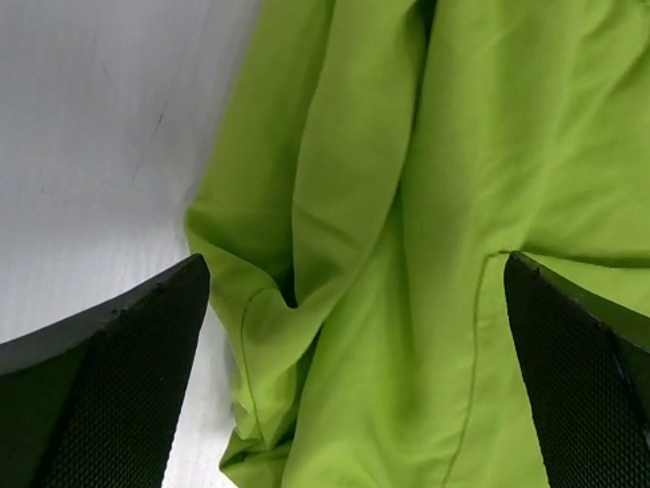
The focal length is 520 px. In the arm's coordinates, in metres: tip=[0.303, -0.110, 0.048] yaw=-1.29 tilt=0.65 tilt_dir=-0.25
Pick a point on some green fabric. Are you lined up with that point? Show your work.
Green fabric: pixel (498, 66)
Going straight down, the gripper lands at: (340, 252)
Offset right in the picture ≈ 0.061 m
Offset up in the picture ≈ 0.053 m
Picture right, in the arm's axes = (cos(yaw), sin(yaw)) = (cos(-1.29), sin(-1.29)) = (0.277, -0.961)
Picture up, in the arm's axes = (-sin(yaw), cos(yaw)) = (0.961, 0.277)
Move = offset right · picture right + offset up · picture up = 0.061 · (0.277, -0.961) + 0.053 · (0.961, 0.277) = (0.068, -0.044) m
Target = tip + move = (0.303, -0.110) + (0.068, -0.044) = (0.371, -0.154) m
Length of the move = √(0.068² + (-0.044)²) = 0.081 m
Lined up (within 0.02 m)? 0.081 ≥ 0.02, so no
